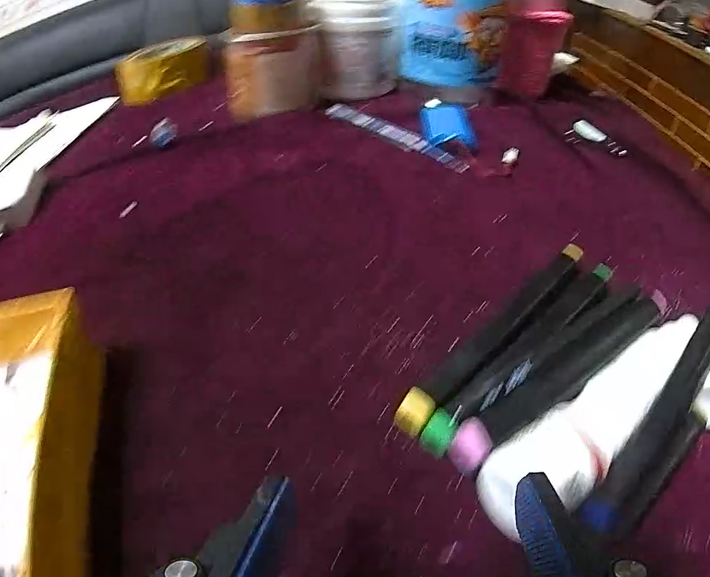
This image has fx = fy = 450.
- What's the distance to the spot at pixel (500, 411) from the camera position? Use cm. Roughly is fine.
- 15 centimeters.
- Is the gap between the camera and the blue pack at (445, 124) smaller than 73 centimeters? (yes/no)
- Yes.
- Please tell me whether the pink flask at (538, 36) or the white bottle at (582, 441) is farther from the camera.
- The pink flask.
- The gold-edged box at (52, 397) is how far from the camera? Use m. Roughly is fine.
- 0.14 meters.
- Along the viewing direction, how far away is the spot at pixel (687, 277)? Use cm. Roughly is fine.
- 25 centimeters.
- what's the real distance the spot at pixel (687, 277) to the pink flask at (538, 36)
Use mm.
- 286 millimeters.
